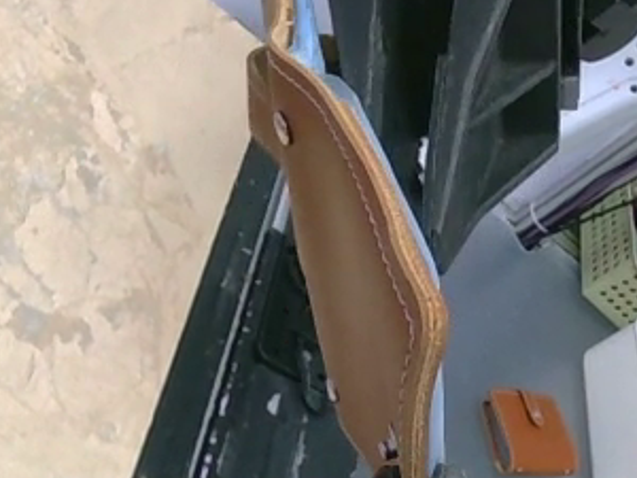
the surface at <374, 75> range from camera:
202mm
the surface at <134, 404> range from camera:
526mm
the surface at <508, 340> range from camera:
809mm
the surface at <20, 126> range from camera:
593mm
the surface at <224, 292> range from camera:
624mm
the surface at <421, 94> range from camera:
222mm
